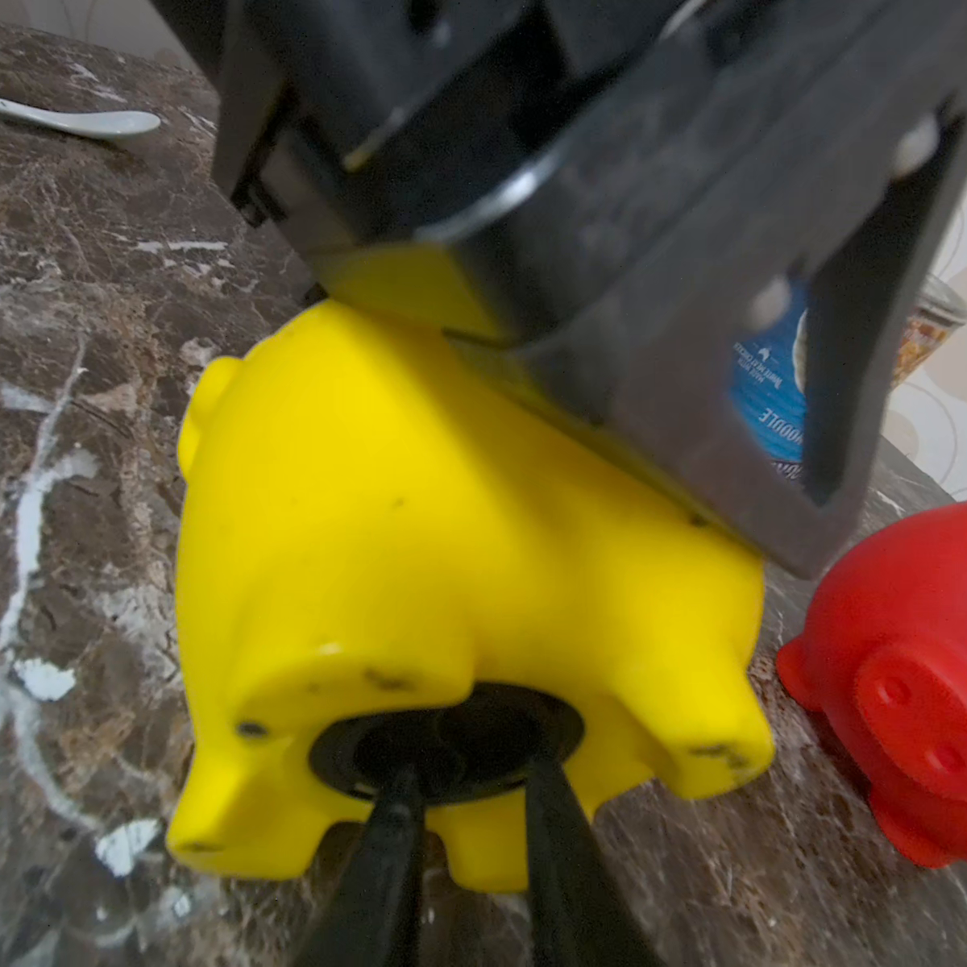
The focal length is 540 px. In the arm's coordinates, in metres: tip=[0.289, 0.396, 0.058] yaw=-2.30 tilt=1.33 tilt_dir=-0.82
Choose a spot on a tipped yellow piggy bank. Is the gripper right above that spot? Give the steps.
Tipped yellow piggy bank: pixel (412, 537)
Going straight down, the gripper lands at: (475, 789)
Gap right in the image ≈ -0.026 m
Gap up in the image ≈ 0.009 m
Image right, in the arm's axes = (cos(yaw), sin(yaw)) = (cos(-2.30), sin(-2.30)) = (-0.666, -0.746)
Image up, in the arm's axes = (-sin(yaw), cos(yaw)) = (0.746, -0.666)
Move = gap right × image right + gap up × image up = -0.026 × (-0.666, -0.746) + 0.009 × (0.746, -0.666) = (0.024, 0.013) m
New position = tip + move = (0.289, 0.396) + (0.024, 0.013) = (0.313, 0.409) m
Length of the move = √(0.024² + 0.013²) = 0.027 m
Lined up (within 0.02 m)? 0.027 ≥ 0.02, so no
